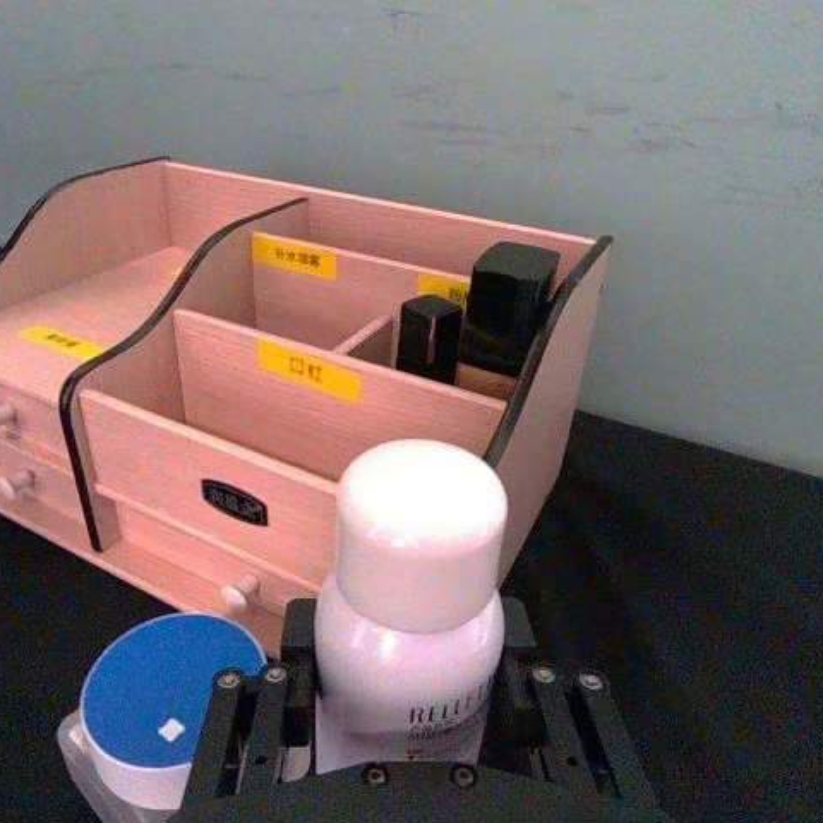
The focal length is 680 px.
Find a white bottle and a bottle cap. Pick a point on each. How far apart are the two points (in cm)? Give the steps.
White bottle: at (408, 612), depth ≈ 12.4 cm
Bottle cap: at (420, 501), depth ≈ 12.0 cm
Difference across the image ≈ 2.1 cm
Depth difference = 12.4 - 12.0 = 0.4 cm
Straight-line distance = √(difference across the image² + depth difference²) = √(2.1² + 0.4²) = 2.1 cm
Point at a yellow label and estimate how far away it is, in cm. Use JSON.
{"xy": [292, 364], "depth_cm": 28.1}
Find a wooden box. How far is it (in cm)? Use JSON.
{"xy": [168, 352], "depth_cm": 30.9}
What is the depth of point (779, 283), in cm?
36.9
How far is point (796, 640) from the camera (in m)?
0.286
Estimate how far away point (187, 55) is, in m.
0.477
